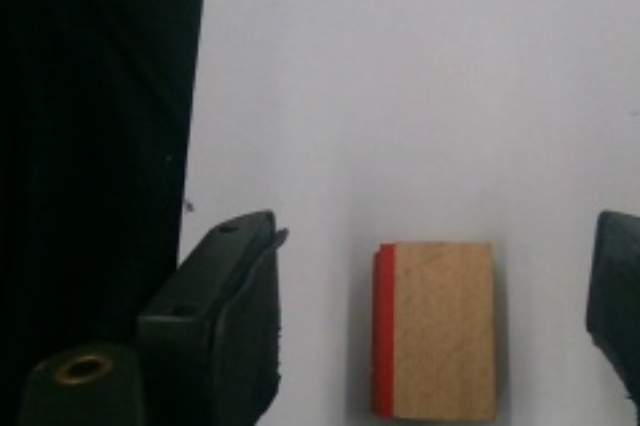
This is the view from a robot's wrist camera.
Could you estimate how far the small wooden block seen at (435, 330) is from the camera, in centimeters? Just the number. 11.8
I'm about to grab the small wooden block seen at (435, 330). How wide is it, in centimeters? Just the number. 2.5
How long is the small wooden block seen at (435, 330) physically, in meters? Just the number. 0.035
